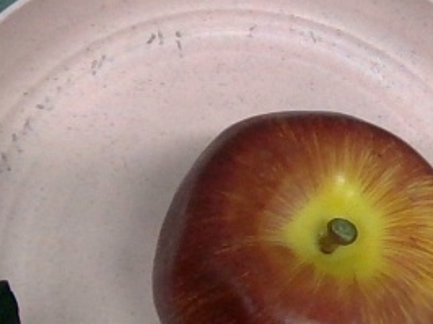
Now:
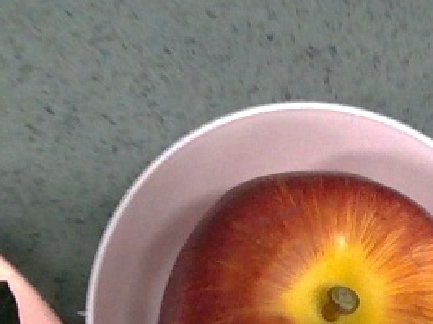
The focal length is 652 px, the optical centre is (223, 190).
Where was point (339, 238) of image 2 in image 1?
moved
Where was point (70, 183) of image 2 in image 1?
out of view
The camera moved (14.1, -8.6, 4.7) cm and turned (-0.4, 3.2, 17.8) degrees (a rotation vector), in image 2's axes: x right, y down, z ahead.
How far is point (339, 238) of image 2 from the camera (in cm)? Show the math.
Same point in image 1: it moved, so can't triangulate
Depth: about 14.4 cm
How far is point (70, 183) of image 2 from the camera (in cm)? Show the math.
Same point in image 1: out of view, so can't triangulate
Depth: about 22.3 cm
